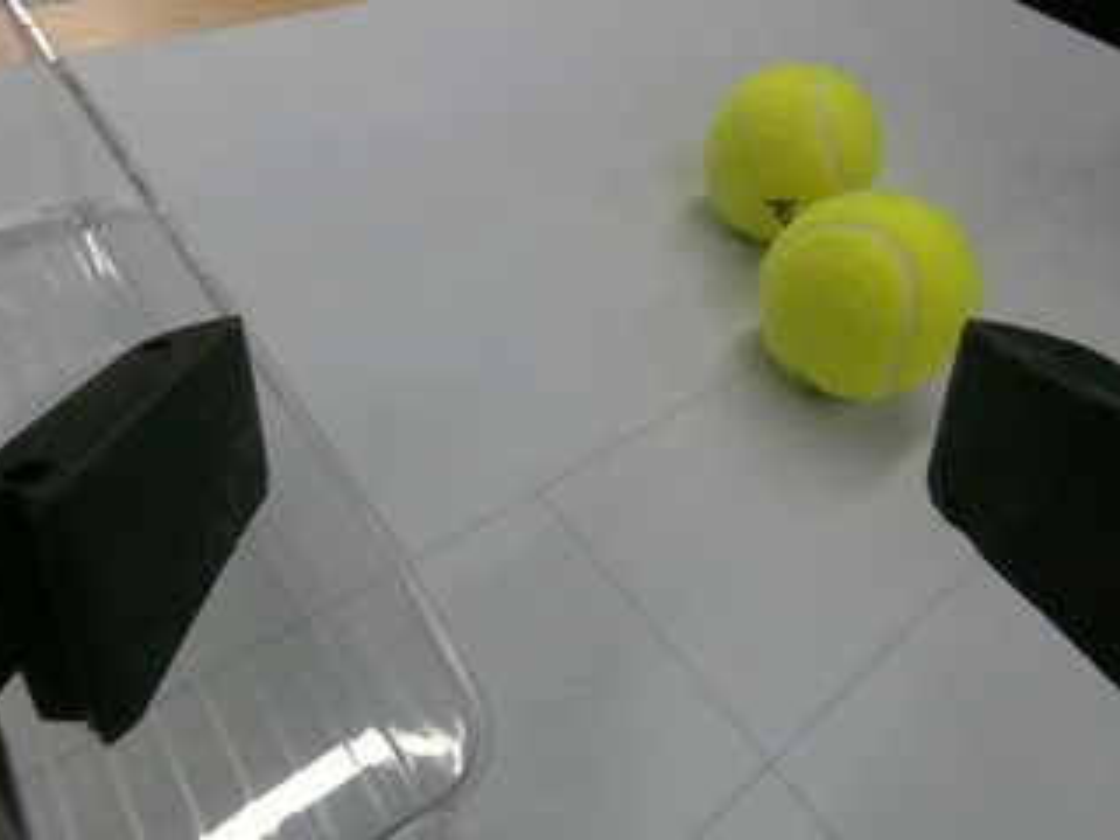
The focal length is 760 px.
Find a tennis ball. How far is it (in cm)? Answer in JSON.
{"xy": [873, 274], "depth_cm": 21.5}
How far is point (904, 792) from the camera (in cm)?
17.9
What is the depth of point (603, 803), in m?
0.168
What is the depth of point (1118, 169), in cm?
40.0
